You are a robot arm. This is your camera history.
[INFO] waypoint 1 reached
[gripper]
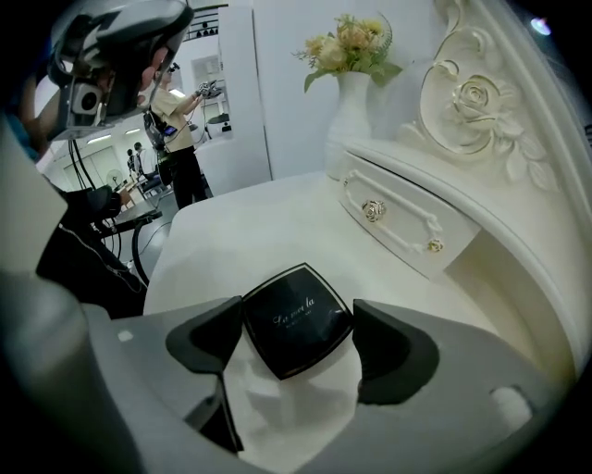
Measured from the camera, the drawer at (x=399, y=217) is 0.11 m away.
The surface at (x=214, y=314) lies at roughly 0.07 m from the camera.
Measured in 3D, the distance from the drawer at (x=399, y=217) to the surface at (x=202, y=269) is 0.22 m.
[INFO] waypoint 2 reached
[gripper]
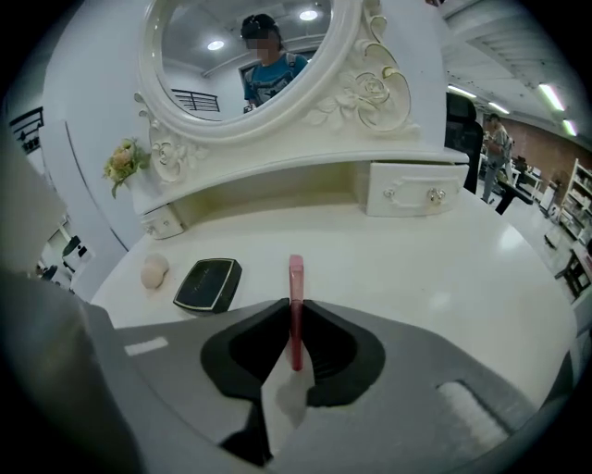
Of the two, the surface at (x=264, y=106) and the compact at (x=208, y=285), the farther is the surface at (x=264, y=106).
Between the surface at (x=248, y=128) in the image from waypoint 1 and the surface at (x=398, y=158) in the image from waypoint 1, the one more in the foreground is the surface at (x=398, y=158) in the image from waypoint 1.
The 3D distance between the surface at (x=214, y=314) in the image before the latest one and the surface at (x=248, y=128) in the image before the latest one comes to 1.29 m.
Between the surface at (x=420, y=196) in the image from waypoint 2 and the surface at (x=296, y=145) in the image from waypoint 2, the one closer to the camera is the surface at (x=420, y=196) in the image from waypoint 2.
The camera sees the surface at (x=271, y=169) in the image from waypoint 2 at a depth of 0.19 m.
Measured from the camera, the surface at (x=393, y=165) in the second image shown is 0.14 m away.
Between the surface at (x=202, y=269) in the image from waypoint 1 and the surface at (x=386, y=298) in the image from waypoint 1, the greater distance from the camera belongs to the surface at (x=202, y=269) in the image from waypoint 1.
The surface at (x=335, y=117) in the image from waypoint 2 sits 0.21 m from the camera.
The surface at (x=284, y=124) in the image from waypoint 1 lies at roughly 0.77 m from the camera.
